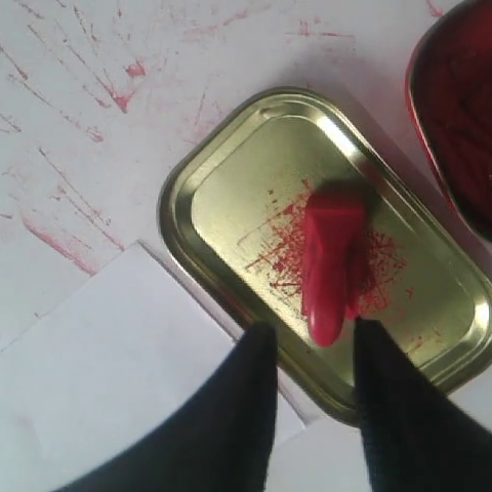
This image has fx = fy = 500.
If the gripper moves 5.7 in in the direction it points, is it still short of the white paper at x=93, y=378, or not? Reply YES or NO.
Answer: NO.
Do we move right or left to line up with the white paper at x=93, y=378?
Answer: Left, that's it.
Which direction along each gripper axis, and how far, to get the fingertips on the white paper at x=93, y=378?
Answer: Move the gripper 3.8 in left, 2.8 in down and 3.4 in forward.
